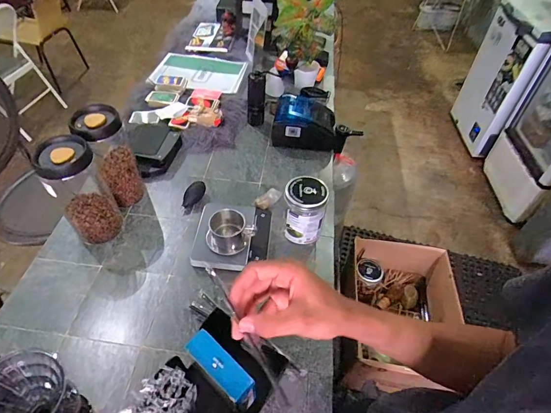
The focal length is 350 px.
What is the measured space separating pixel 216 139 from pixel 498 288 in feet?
5.871

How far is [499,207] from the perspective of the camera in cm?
252.6

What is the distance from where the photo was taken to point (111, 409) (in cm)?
54.3

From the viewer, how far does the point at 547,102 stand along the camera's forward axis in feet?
6.935

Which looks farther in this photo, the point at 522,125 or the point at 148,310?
the point at 522,125

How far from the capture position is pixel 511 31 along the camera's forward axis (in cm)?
231.6

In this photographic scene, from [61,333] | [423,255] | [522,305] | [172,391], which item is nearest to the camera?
[172,391]

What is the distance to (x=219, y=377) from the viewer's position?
1.603ft

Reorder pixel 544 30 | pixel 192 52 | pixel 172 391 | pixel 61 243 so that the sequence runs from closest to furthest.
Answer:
pixel 172 391, pixel 61 243, pixel 192 52, pixel 544 30

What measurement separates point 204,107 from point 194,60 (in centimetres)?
40.6

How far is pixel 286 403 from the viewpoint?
57.5cm

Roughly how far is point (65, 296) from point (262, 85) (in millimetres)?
735

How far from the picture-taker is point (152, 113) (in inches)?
40.94

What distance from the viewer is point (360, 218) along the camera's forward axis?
2.163m

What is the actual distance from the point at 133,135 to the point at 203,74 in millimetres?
408

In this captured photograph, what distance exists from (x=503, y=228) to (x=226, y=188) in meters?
2.160

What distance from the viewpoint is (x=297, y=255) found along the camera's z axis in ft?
2.612

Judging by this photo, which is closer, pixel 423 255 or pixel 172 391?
pixel 172 391

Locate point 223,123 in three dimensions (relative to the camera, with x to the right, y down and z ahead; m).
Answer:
(-0.156, -0.246, 1.040)

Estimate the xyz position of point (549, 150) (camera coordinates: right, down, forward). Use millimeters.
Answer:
(1718, -351, 2288)

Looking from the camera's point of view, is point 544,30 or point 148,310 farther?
point 544,30

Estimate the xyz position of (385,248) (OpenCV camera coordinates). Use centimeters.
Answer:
(36.7, 14.2, 120.3)

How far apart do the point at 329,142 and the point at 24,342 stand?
2.790ft
